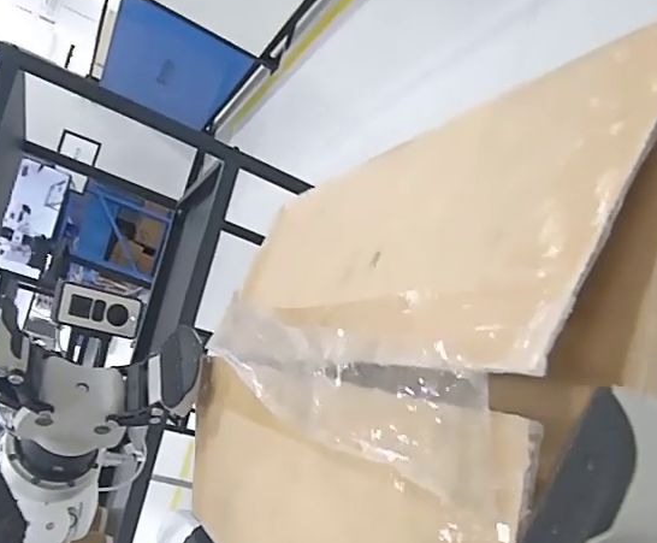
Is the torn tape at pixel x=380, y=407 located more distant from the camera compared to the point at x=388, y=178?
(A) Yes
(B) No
(B)
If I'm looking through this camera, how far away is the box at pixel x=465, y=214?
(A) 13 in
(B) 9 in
(B)
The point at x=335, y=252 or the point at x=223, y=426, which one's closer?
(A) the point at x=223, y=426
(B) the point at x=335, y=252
(B)
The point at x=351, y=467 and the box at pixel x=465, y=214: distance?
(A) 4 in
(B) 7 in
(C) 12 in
(A)
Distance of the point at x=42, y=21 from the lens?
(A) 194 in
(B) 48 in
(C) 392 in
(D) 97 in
(A)
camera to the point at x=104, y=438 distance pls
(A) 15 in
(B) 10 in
(A)
